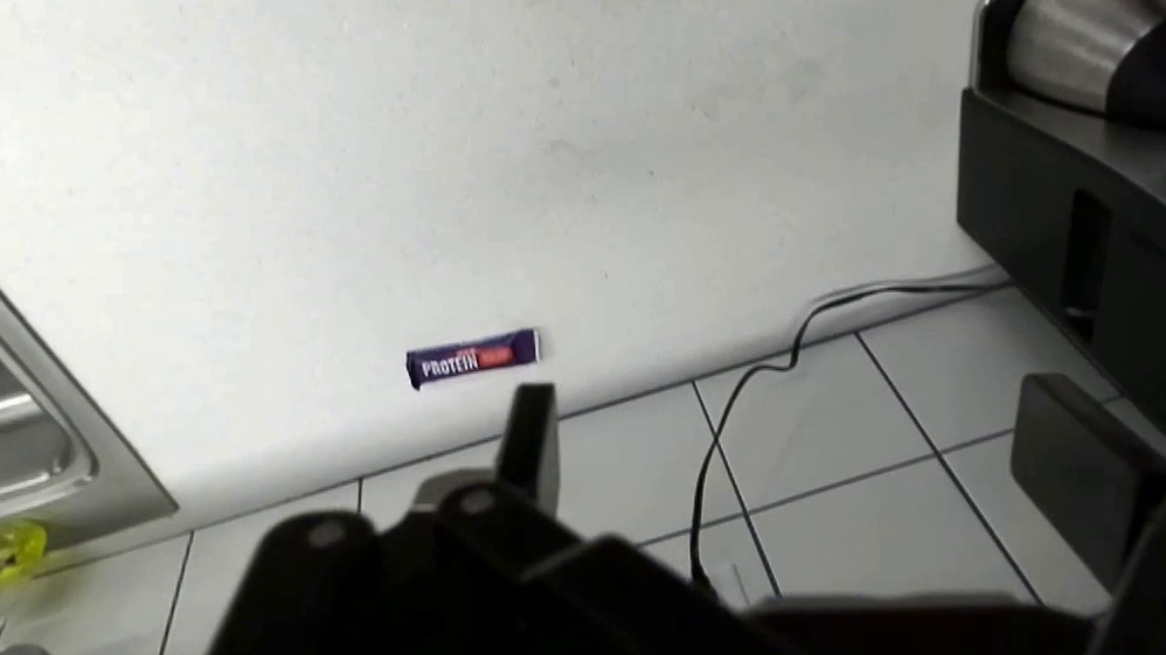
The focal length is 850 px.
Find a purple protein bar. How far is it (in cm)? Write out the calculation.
Position in the image: (472, 356)
Opposite edges: (408, 371), (540, 345)
Apparent size = sqrt((540 - 408)**2 + (371 - 345)**2) = 135 px
Physical size ~ 14.4 cm
Depth = focal length * physical size / apparent size = 850 * 14.4 / 135 = 90.7 cm
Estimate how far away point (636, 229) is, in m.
0.87
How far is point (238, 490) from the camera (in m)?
0.98
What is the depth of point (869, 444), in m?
0.88
